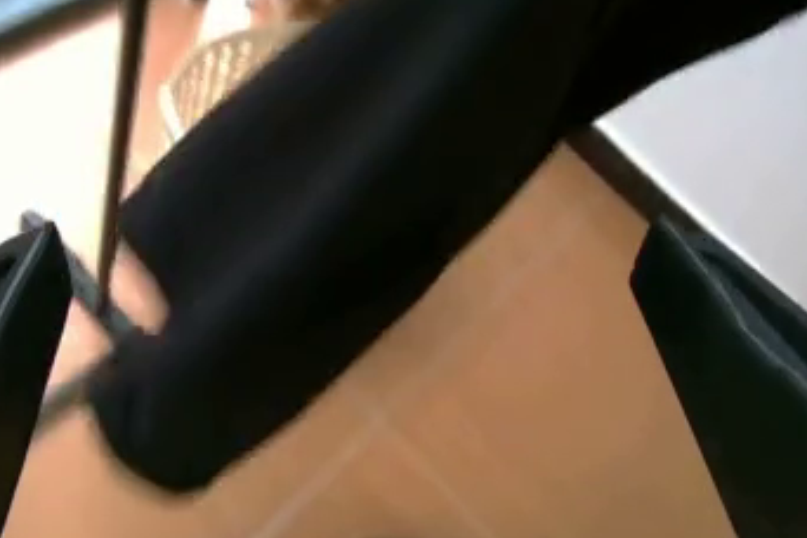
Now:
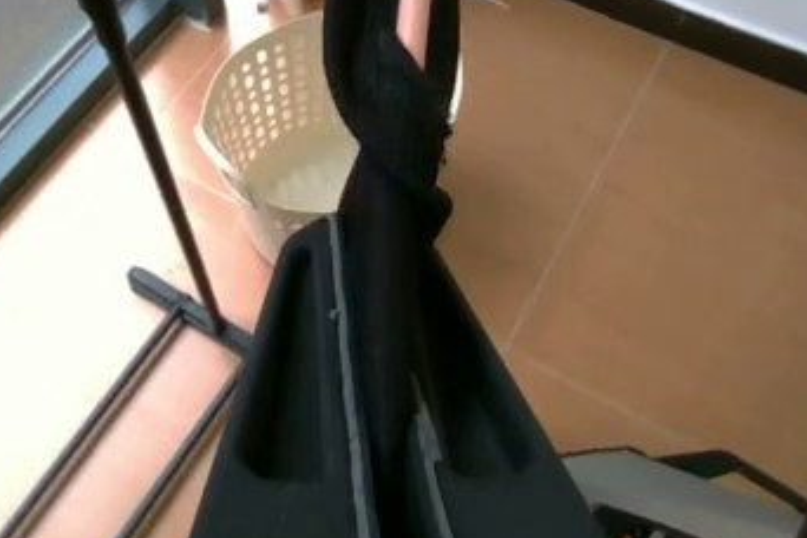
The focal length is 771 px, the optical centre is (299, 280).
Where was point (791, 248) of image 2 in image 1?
[655, 411]
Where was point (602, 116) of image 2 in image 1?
[531, 230]
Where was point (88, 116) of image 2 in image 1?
[34, 35]
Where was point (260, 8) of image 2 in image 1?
[248, 2]
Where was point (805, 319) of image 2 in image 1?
[649, 480]
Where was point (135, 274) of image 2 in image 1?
[29, 218]
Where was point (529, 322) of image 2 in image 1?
[408, 400]
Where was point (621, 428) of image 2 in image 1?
[462, 531]
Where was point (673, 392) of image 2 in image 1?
[518, 511]
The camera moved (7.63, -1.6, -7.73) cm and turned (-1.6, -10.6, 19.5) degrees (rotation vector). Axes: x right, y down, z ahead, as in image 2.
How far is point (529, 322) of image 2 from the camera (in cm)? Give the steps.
In image 1: (408, 400)
Lens distortion: small
With the camera's turn undone = (408, 400) rotated by (1.6, 10.6, -19.5) degrees = (588, 314)
Parallax in x = 588 - 529 = 59 px
Pixels from centre = 588 - 299 = 289 px
Depth = (focal length * move right - pixels from centre * move ahead) / parallax = (771 * 7.63 - 289 * (-7.73)) / 59 = (5882.73 - (-2233.97)) / 59 = 8116.7 / 59 = 137.6 cm
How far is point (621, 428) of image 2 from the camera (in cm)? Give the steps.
In image 1: (462, 531)
Lens distortion: small
With the camera's turn undone = (462, 531) rotated by (1.6, 10.6, -19.5) degrees = (692, 426)
Parallax in x = 692 - 621 = 71 px
Pixels from centre = 692 - 299 = 393 px
Depth = (focal length * move right - pixels from centre * move ahead) / parallax = (771 * 7.63 - 393 * (-7.73)) / 71 = (5882.73 - (-3037.89)) / 71 = 8920.62 / 71 = 125.6 cm
